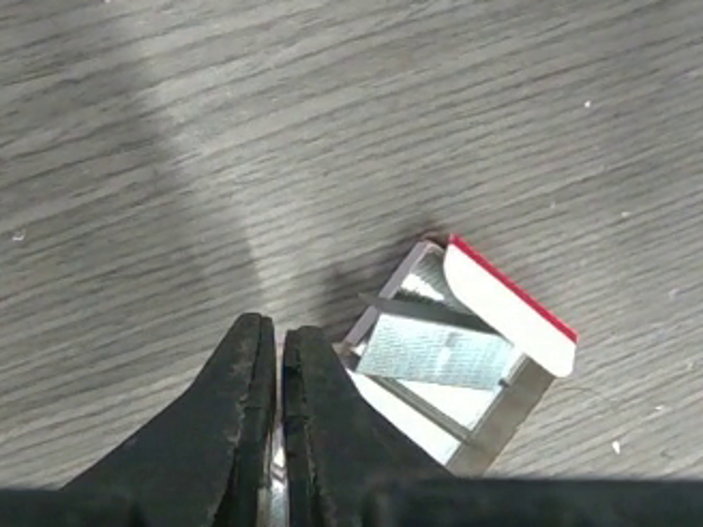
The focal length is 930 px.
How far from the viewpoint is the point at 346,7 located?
0.164 m

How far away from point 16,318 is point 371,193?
68 mm

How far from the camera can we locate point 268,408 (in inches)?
4.66

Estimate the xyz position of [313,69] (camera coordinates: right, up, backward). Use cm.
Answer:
(-0.7, 3.5, -16.5)

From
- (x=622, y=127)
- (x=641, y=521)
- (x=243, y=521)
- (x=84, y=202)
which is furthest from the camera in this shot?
(x=622, y=127)

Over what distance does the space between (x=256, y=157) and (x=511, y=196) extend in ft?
0.176

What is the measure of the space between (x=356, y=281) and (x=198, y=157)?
0.130 ft

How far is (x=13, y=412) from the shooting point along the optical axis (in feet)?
0.527

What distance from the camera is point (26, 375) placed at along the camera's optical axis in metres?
0.160

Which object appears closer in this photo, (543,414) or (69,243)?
(69,243)

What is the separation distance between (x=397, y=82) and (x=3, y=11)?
0.231 feet

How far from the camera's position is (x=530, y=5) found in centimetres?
17.7

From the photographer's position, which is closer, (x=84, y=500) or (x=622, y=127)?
(x=84, y=500)

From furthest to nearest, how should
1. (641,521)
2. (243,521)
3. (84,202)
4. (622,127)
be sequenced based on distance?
(622,127) → (84,202) → (243,521) → (641,521)

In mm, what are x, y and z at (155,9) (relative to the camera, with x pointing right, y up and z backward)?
(-33, 43, -152)

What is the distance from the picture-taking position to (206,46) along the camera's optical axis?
0.157m

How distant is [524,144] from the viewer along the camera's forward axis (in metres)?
0.185

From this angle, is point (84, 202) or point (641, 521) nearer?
point (641, 521)

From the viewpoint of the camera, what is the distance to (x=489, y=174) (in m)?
0.184

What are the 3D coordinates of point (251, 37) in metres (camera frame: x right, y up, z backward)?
(-0.018, 0.039, -0.159)

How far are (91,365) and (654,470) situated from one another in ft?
0.435

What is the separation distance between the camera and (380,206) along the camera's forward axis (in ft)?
0.580
